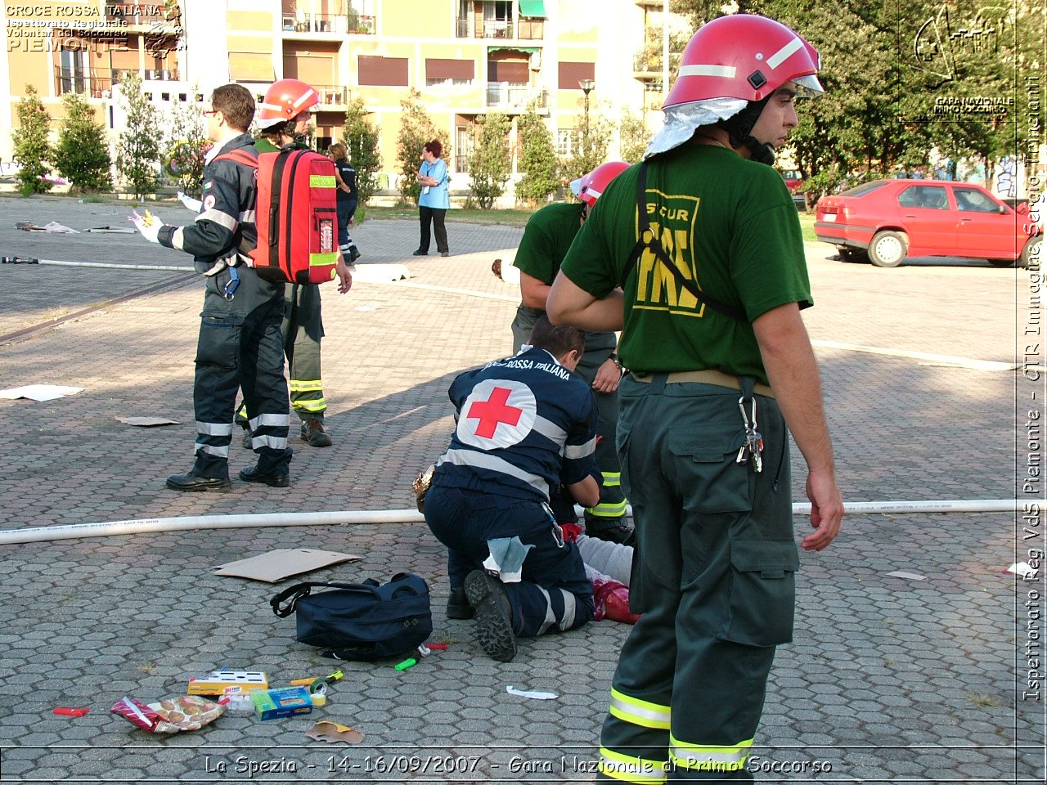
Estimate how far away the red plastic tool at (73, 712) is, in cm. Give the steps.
Edges: (52, 712), (89, 712)
Real size across the line of sight ≈ 11.7 cm
Apparent size = 89 - 52 = 37 px
Focal length ≈ 1140 px
Depth = focal length * real size / apparent size = 1140 * 11.7 / 37 = 360.5 cm
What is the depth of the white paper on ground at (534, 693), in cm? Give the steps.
Edges: (505, 688), (557, 697)
Real size across the line of sight ≈ 18.3 cm
Apparent size = sqrt((557 - 505)^2 + (697 - 688)^2) = 53 px
Depth = focal length * real size / apparent size = 1140 * 18.3 / 53 = 393.6 cm
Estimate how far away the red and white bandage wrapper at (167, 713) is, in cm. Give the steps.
Edges: (110, 710), (224, 708)
Real size across the line of sight ≈ 35.9 cm
Apparent size = sqrt((224 - 110)^2 + (710 - 708)^2) = 114 px
Depth = focal length * real size / apparent size = 1140 * 35.9 / 114 = 359.0 cm
